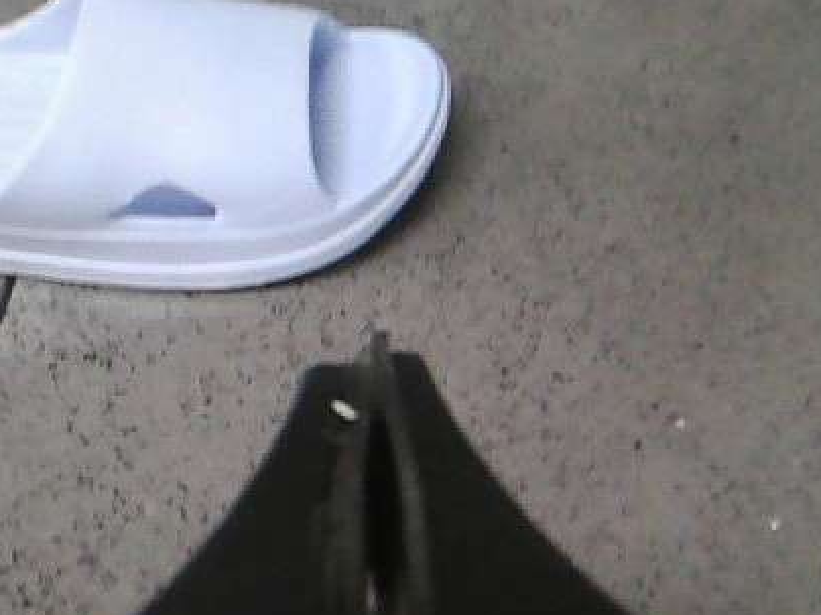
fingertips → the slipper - 18.6 centimetres.
